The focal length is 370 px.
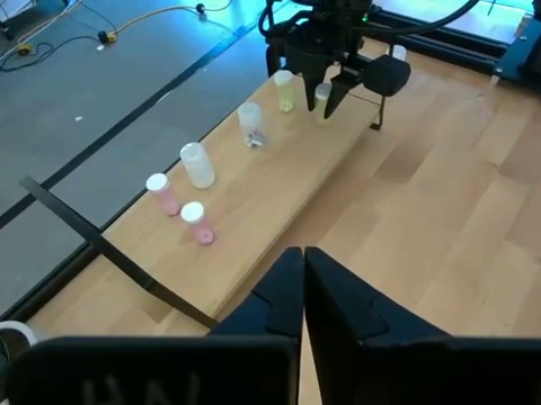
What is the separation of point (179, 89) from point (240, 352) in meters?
2.305

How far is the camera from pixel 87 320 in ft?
1.529

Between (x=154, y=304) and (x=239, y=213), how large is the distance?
6.34 inches

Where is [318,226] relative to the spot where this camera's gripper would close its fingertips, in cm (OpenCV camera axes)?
(5.7, 1.4, 39.7)

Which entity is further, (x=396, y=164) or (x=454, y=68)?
(x=454, y=68)

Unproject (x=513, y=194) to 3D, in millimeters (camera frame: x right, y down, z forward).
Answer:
(335, -12, 502)

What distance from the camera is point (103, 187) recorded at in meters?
1.792

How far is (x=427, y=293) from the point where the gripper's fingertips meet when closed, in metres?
0.384

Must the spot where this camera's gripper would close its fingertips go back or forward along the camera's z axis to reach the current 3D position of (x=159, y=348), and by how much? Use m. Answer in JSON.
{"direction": "back", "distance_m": 0.074}

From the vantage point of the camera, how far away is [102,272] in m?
0.503

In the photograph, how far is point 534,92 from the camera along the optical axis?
1.987 ft

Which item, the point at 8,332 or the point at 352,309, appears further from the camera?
the point at 8,332

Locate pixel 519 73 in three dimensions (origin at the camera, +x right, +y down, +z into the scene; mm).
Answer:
(412, -214, 604)

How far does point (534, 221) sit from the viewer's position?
475 millimetres

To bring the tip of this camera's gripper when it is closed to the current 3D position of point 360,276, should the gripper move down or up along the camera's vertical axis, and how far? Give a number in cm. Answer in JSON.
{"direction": "down", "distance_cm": 7.3}

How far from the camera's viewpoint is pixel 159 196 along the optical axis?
45.2 centimetres

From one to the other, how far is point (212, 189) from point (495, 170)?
40.8cm

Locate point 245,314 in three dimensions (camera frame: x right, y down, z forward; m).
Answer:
(-0.005, 0.020, 0.066)

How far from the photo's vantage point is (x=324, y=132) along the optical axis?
21.45 inches

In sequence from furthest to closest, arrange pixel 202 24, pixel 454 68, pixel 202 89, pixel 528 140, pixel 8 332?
pixel 202 24 > pixel 202 89 > pixel 454 68 > pixel 528 140 > pixel 8 332

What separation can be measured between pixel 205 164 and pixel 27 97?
2423 mm

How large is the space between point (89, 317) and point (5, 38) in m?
3.249

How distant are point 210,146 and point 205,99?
1637 millimetres

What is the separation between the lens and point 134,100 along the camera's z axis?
2.152m

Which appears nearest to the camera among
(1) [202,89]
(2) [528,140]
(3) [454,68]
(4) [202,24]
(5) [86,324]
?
(5) [86,324]

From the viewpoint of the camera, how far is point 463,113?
0.597 m

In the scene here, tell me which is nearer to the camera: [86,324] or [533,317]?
[533,317]
